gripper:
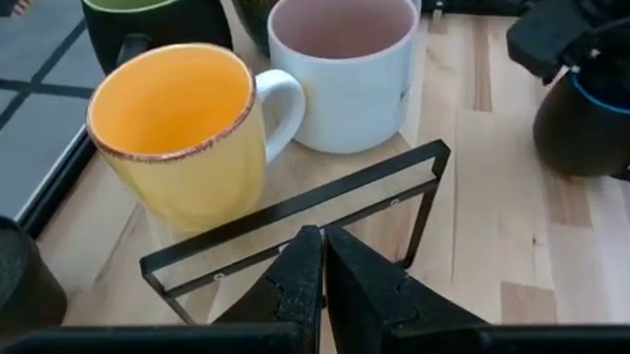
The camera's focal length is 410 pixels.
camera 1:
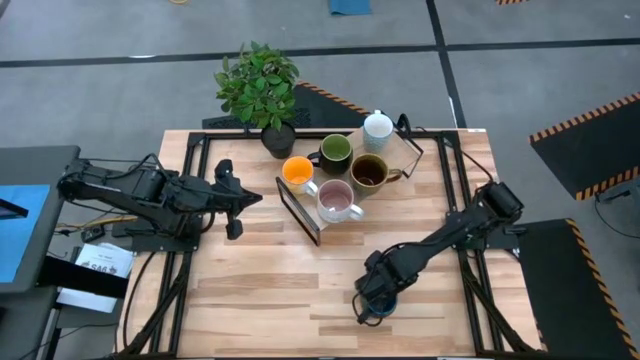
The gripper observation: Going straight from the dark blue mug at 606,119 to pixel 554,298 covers 17.0 centimeters.
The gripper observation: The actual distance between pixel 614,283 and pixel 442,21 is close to 45.8 centimeters.
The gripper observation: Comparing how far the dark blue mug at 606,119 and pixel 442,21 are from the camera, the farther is pixel 442,21.
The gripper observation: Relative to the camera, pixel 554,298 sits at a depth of 39.9 centimeters.
